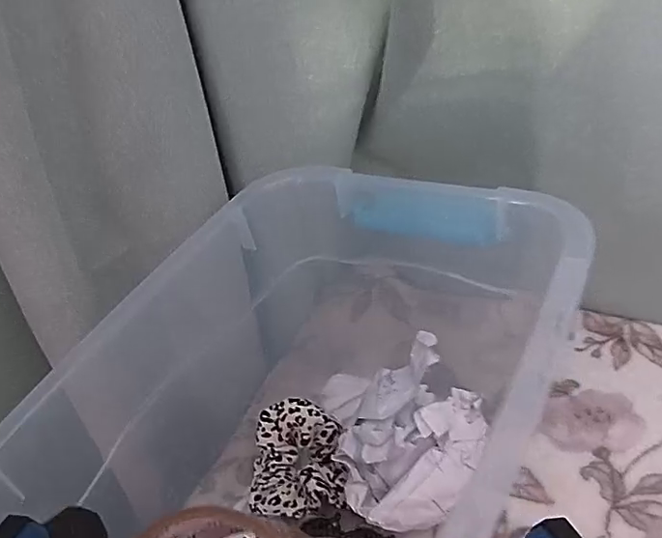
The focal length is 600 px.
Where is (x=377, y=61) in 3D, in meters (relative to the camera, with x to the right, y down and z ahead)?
(0.030, -0.130, 0.356)

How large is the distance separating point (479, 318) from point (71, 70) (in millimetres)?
268

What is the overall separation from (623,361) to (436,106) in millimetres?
223

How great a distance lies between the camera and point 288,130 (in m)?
0.372

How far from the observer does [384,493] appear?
0.307m

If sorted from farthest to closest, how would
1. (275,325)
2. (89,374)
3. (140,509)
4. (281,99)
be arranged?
(275,325) → (281,99) → (140,509) → (89,374)

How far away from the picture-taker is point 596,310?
1.363ft

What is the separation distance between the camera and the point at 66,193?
0.307 m

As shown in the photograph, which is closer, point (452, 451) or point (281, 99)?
point (452, 451)

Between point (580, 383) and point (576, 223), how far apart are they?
0.162 meters

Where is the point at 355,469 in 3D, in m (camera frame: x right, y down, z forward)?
(0.014, 0.111, 0.317)

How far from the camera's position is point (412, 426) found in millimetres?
312

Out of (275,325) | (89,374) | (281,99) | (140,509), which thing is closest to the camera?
(89,374)

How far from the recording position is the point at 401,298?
36.7 cm

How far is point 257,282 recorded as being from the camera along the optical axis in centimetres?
36.7

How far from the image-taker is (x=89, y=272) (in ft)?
1.088

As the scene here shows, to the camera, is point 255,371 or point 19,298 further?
point 255,371

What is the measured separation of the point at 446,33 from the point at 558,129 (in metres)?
0.082

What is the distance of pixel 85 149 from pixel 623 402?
1.233ft

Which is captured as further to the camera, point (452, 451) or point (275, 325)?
point (275, 325)

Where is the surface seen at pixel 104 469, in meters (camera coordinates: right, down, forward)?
(-0.114, 0.100, 0.271)

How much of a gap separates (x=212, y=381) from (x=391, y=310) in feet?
0.396

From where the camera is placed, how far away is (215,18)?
32.5cm
